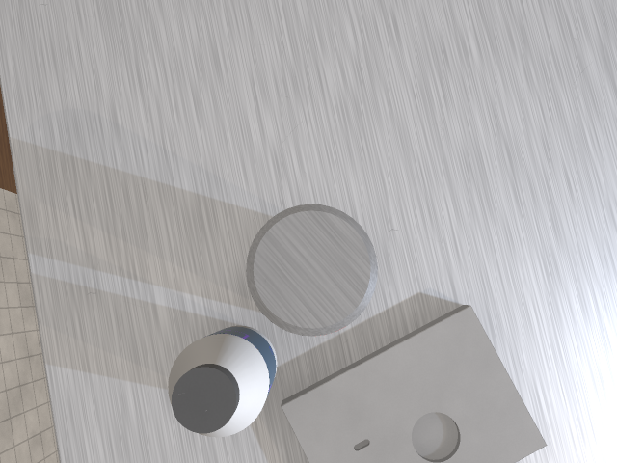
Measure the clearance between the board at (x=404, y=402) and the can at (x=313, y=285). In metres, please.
0.034
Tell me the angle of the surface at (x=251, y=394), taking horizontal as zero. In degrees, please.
63
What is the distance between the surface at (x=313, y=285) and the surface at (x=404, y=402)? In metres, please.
0.140
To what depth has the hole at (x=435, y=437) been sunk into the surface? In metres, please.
0.006
